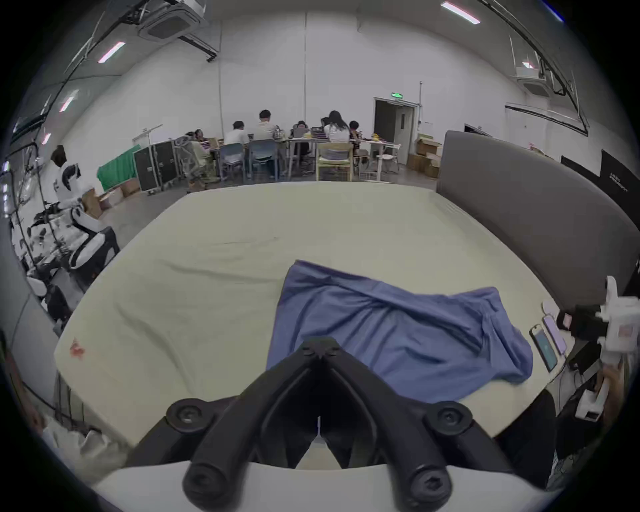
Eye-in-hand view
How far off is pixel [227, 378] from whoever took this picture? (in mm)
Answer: 274mm.
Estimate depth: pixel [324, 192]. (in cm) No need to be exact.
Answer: 108cm.
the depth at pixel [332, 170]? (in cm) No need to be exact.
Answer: 373cm.
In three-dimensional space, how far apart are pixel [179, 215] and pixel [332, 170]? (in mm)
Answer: 3434mm.
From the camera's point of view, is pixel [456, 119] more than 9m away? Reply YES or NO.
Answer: NO.
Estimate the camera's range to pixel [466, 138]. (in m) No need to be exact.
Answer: 0.82m.
